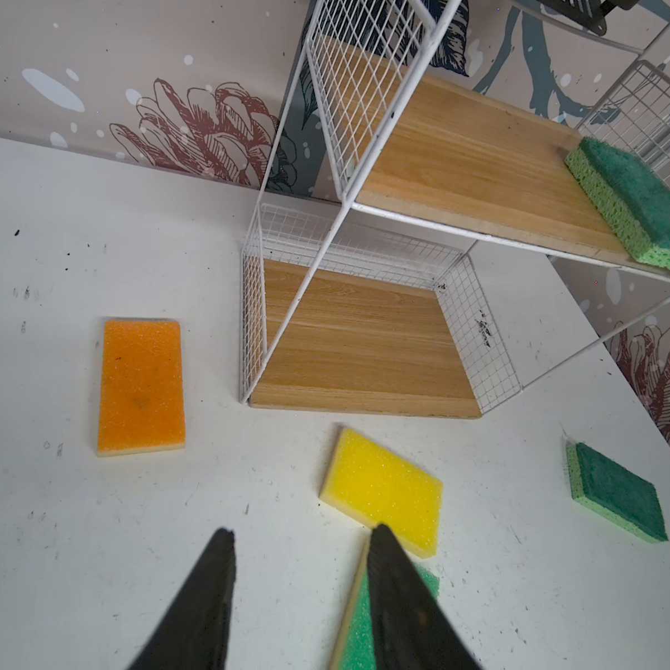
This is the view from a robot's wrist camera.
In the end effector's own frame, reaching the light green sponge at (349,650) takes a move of 4 cm to the right, 24 cm down and 9 cm forward.
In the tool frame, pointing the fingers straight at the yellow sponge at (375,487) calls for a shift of 7 cm to the right and 20 cm down.
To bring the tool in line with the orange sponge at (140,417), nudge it left.
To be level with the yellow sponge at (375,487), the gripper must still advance 19 cm.
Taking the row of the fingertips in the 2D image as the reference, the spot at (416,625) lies below it.
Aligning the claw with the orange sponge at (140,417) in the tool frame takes 13 cm to the left and 12 cm down.
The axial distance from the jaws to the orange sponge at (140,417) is 19 cm.
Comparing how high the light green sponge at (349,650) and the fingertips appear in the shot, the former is lower.
